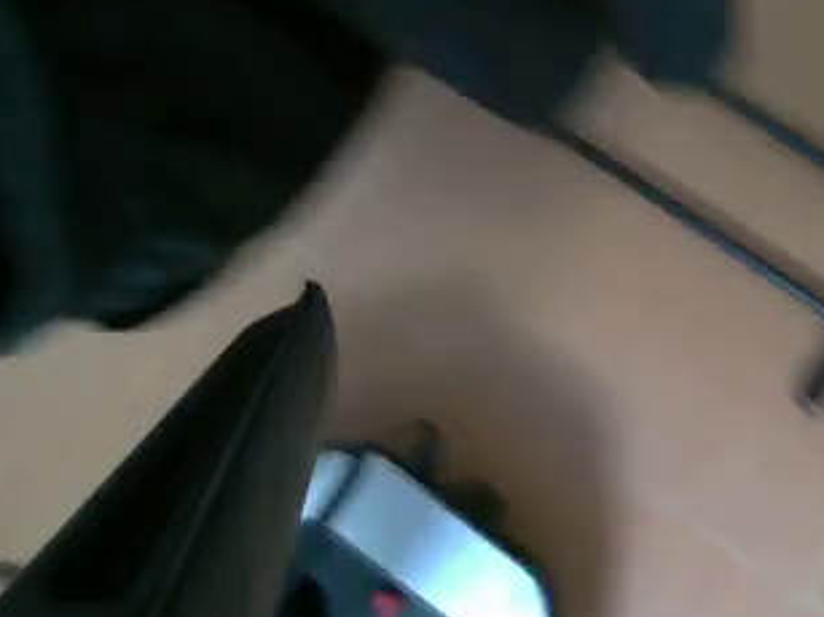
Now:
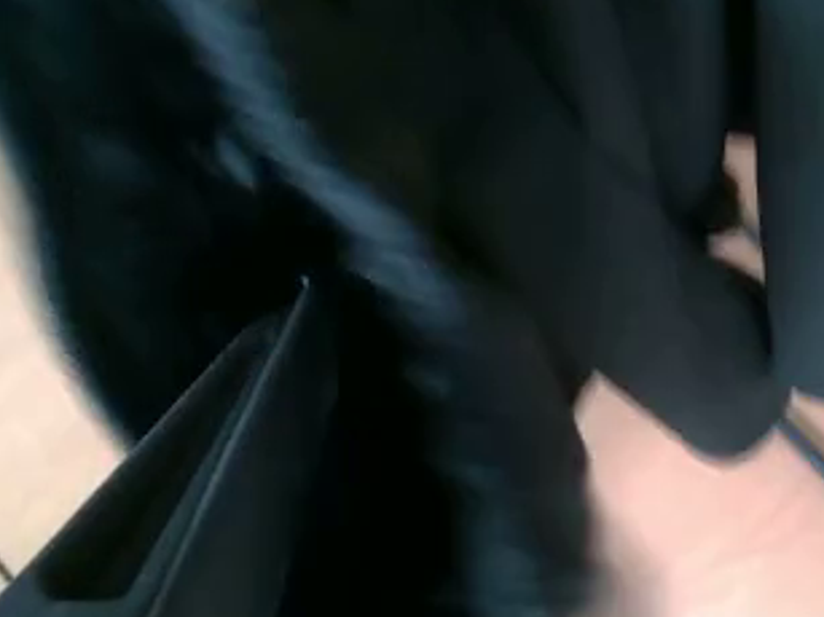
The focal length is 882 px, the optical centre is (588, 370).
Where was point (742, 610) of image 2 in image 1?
[690, 406]
